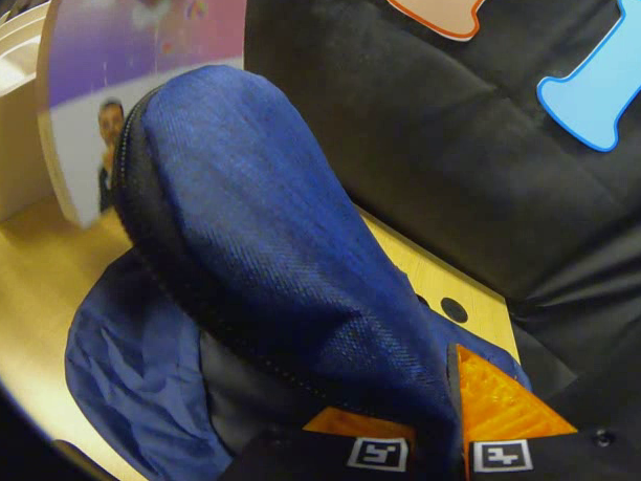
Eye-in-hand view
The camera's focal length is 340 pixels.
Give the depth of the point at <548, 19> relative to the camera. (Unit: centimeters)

approx. 28 cm

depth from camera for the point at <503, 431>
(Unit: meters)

approx. 0.07 m

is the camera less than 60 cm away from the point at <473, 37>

yes

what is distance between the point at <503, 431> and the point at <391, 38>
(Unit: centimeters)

approx. 50 cm

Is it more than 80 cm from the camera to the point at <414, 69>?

no

